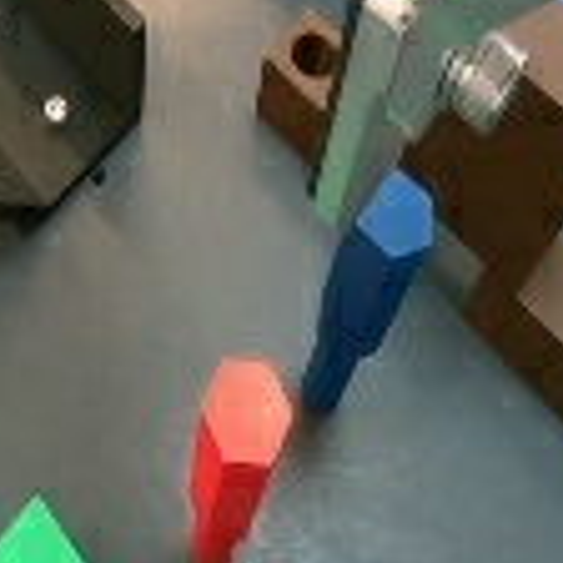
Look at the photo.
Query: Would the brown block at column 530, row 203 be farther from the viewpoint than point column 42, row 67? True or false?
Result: false
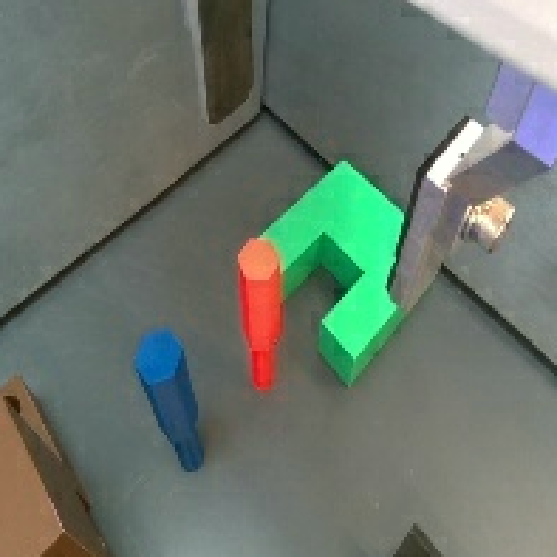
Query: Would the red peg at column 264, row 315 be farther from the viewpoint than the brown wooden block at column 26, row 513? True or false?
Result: true
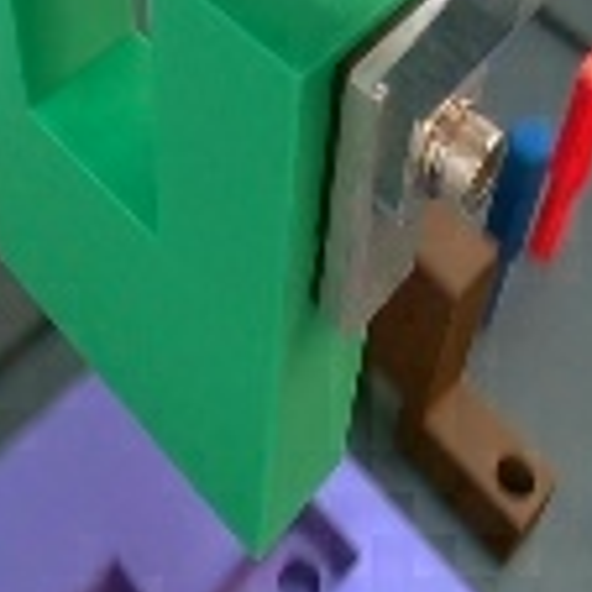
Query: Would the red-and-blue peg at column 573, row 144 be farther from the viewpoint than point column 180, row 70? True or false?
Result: true
